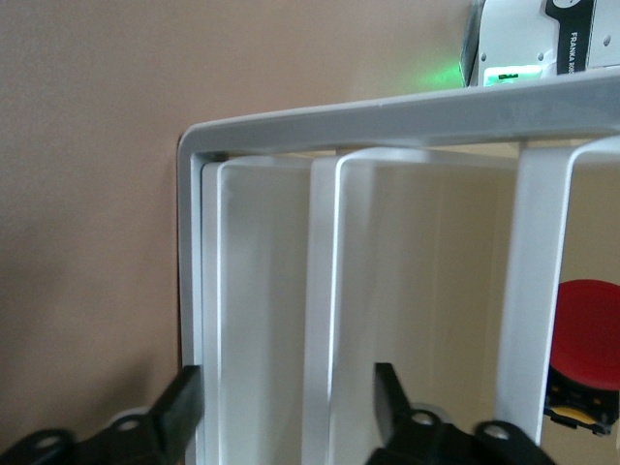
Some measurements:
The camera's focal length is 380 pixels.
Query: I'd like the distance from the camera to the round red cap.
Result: About 0.121 metres.
